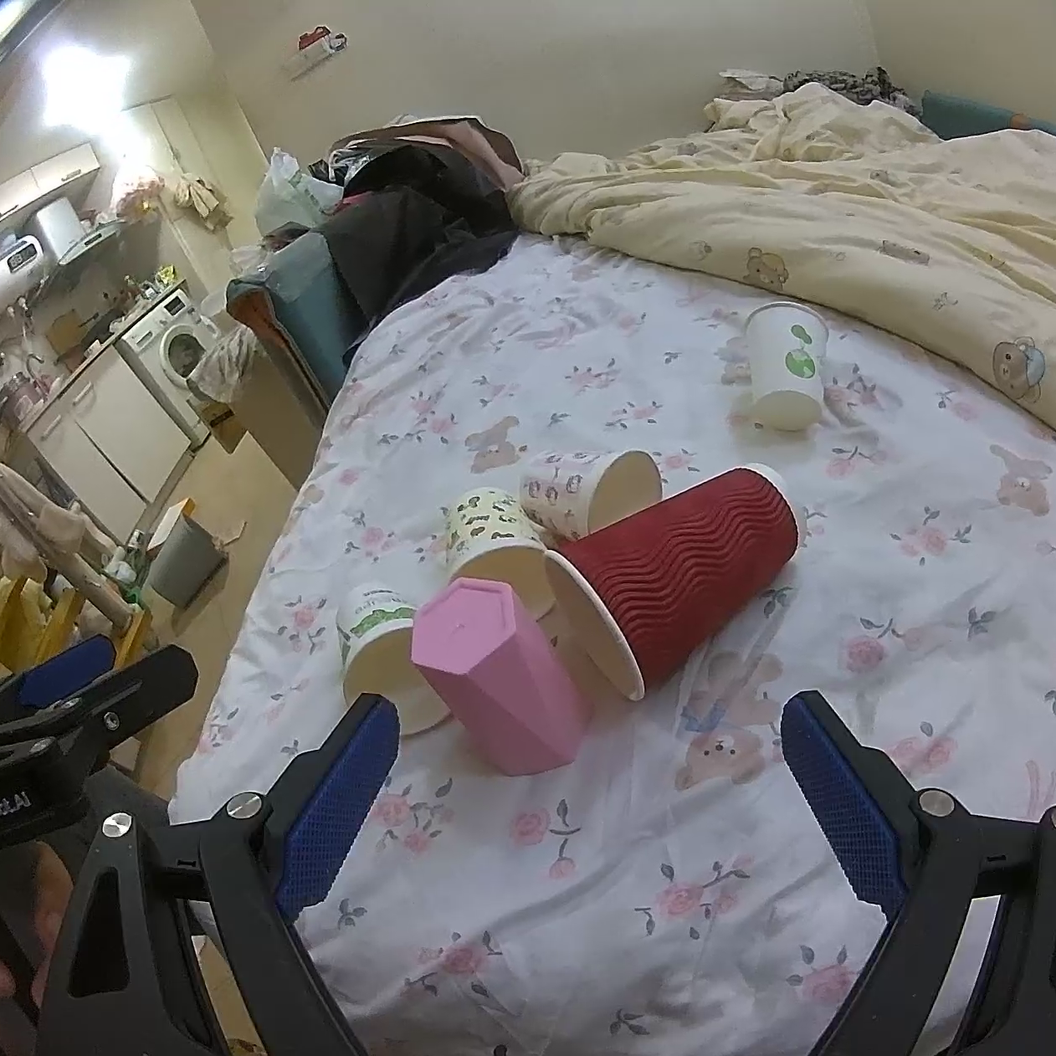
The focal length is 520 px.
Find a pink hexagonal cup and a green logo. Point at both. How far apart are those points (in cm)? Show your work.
Pink hexagonal cup: at (500, 676), depth ≈ 20.2 cm
Green logo: at (802, 364), depth ≈ 33.2 cm
Offset across the image ≈ 26.6 cm
Depth offset = 33.2 - 20.2 = 13.0 cm
Straight-line distance = √(offset across the image² + depth offset²) = √(26.6² + 13.0²) = 29.6 cm
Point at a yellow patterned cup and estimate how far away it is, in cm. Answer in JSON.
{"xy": [494, 536], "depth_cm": 28.1}
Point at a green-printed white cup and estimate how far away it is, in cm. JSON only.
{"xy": [376, 643], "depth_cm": 24.3}
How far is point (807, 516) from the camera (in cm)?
31.1
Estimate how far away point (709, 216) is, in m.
0.511
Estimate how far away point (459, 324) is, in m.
0.616
